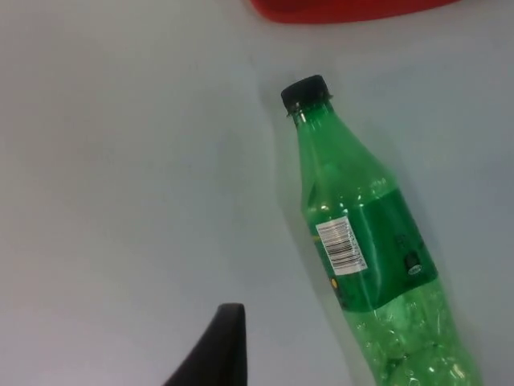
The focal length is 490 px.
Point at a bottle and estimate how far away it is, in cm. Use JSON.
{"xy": [372, 248], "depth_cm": 28.9}
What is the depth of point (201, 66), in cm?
33.7
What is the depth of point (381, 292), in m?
0.29
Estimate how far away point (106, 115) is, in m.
0.33
